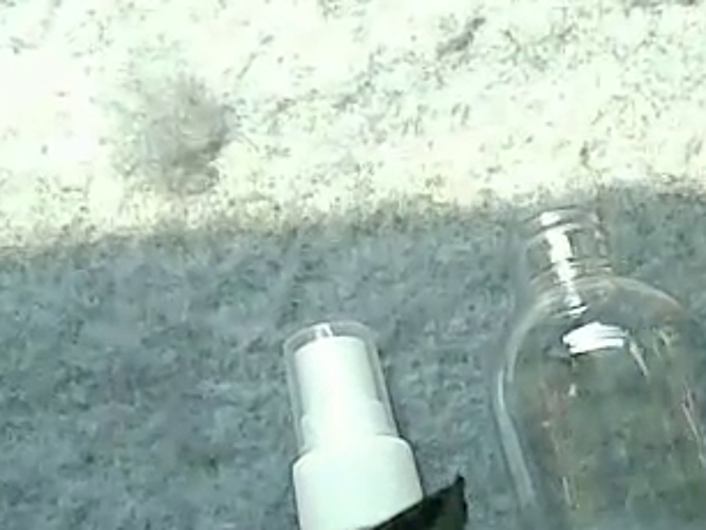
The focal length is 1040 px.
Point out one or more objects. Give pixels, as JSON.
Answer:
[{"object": "clear bottle", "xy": [617, 482]}]

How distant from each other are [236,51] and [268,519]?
10.8cm

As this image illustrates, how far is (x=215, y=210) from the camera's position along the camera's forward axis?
23.0cm

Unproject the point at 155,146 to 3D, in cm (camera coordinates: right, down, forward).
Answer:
(-4.2, -2.5, 24.0)

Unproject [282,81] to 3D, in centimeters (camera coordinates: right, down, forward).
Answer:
(-1.5, -4.0, 24.1)

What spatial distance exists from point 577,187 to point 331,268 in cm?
5.4

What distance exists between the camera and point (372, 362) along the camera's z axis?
199mm

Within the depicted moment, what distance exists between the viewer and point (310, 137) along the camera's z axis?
234 mm

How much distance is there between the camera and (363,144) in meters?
0.230

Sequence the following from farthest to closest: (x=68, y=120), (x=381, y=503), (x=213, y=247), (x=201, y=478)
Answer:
1. (x=68, y=120)
2. (x=213, y=247)
3. (x=201, y=478)
4. (x=381, y=503)

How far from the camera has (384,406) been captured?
19.3cm

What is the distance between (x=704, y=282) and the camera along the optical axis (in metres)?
0.202

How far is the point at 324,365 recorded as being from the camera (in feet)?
0.638

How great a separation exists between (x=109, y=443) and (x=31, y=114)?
0.082 m

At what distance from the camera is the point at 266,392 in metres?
0.210

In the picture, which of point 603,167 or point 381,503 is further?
point 603,167

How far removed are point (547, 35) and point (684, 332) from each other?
0.077m

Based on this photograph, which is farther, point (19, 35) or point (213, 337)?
point (19, 35)
